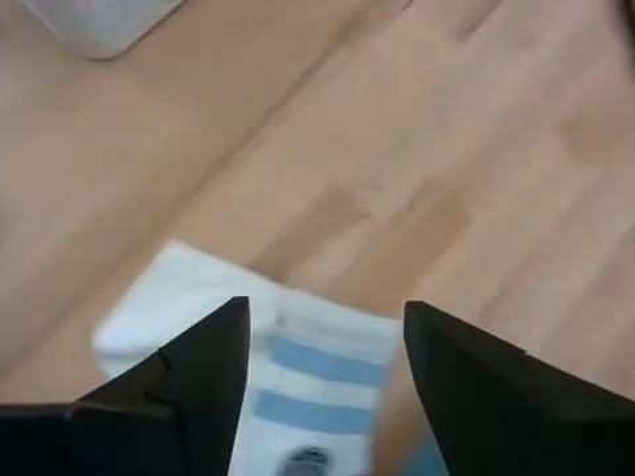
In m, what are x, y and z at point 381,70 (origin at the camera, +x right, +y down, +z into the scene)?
(0.043, -0.113, 0.294)

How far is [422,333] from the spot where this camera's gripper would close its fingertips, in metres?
0.025

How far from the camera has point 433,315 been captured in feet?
0.319

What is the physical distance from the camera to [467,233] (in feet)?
1.008

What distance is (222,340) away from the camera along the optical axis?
8.0 centimetres

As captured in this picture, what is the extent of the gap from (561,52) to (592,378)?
243 mm

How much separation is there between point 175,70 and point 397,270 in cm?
19.3

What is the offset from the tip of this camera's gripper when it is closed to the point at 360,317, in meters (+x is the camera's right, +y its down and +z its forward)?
(0.025, 0.032, 0.171)

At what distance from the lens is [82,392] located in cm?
24.4

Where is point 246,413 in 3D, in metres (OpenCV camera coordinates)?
(-0.040, 0.100, 0.240)

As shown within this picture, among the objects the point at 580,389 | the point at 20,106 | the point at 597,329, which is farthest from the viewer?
the point at 597,329

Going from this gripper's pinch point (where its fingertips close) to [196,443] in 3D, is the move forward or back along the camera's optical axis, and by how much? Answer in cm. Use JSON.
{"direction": "back", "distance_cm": 4.5}

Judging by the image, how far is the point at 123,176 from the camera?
0.829ft

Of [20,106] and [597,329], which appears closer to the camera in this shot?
[20,106]

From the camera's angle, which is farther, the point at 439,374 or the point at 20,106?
the point at 20,106

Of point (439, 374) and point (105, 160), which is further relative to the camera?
point (105, 160)

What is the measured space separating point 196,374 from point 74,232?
220 mm

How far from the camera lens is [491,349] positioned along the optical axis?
0.079 meters

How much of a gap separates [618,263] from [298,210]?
0.248 m

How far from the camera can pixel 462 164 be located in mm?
307

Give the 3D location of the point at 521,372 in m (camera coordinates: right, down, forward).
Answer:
(0.032, 0.021, 0.070)

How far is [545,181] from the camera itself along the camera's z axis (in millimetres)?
322

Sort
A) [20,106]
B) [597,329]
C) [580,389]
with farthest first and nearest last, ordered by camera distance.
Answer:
[597,329]
[20,106]
[580,389]

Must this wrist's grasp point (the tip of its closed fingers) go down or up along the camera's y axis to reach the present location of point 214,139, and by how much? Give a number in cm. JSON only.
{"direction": "up", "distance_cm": 8.2}

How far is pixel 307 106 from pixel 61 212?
0.543 ft

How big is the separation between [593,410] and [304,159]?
0.783 ft

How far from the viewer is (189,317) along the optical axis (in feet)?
0.844
